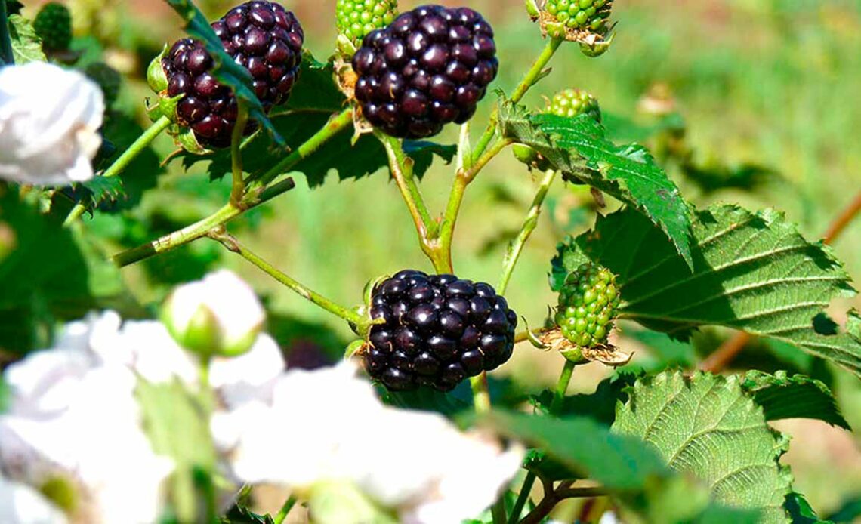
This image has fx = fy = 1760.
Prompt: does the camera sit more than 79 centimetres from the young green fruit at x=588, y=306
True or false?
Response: false

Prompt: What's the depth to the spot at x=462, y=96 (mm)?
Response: ~322 millimetres

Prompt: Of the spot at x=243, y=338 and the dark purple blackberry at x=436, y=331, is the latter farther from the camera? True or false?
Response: true

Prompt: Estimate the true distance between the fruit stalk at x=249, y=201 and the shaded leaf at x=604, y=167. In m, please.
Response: ~0.065 metres

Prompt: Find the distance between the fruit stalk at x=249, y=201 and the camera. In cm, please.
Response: ~31.4 centimetres

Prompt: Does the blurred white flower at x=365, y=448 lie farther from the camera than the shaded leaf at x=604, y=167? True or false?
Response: false

